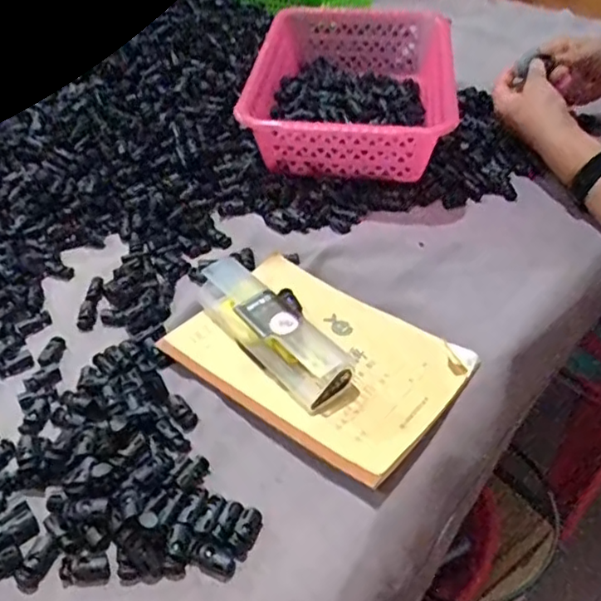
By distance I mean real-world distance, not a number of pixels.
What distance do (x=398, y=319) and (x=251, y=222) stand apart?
18.9 cm

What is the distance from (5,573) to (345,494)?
207 millimetres

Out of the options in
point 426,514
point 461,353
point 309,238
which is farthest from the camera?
point 309,238

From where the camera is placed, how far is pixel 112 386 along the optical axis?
45.0cm

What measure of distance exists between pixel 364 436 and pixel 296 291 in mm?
157

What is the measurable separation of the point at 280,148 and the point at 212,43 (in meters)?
0.226

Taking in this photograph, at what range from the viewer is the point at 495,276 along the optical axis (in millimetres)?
544

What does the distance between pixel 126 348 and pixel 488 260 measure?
12.70 inches

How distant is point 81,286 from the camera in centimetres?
55.7

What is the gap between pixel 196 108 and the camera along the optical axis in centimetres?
66.7

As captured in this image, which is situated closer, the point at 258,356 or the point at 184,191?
the point at 258,356

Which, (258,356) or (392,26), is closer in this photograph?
(258,356)

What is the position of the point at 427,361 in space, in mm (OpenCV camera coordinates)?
(97, 46, 471)

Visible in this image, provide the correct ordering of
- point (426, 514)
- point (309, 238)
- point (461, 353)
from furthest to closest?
point (309, 238) → point (461, 353) → point (426, 514)

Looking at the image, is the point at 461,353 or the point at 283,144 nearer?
the point at 461,353

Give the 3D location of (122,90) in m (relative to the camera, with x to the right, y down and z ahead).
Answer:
(-0.199, -0.235, 0.686)

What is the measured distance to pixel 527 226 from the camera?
596 mm

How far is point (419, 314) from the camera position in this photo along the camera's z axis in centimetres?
51.4

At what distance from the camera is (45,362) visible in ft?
1.598

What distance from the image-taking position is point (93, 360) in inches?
19.05

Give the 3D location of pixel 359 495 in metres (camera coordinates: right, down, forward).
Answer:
(0.038, 0.126, 0.401)

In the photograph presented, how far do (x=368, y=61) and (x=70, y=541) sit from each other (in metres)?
0.663

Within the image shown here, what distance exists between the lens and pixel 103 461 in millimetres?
399
